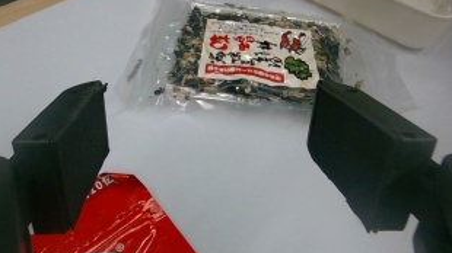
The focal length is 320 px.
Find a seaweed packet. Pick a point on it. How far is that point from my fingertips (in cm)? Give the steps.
Where the fingertips would meet: at (203, 103), depth ≈ 10.8 cm
Seaweed packet: at (222, 54), depth ≈ 32.9 cm
Ahead = object depth - fingertip depth = 32.9 - 10.8 = 22.1 cm
Right of the fingertips ≈ 2.9 cm
Down from the fingertips ≈ -6.0 cm
Straight-line distance = sqrt(ahead^2 + right^2 + down^2) = sqrt(22.1^2 + 2.9^2 + (-6.0)^2) = 23.1 cm
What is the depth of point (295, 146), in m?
0.281
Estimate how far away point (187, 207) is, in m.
0.242
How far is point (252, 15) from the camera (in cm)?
38.5
